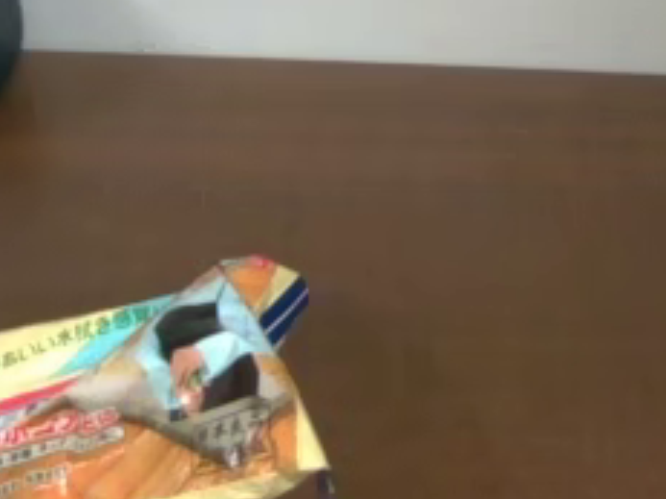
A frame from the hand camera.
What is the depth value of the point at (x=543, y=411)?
35 cm.
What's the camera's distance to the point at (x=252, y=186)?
48 cm.
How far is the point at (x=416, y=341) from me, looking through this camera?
38 cm.
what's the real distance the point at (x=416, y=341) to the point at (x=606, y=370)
8 cm.
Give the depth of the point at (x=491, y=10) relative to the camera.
59 cm.
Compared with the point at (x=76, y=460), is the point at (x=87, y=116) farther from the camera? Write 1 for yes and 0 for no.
1
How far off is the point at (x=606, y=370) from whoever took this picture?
36 cm.
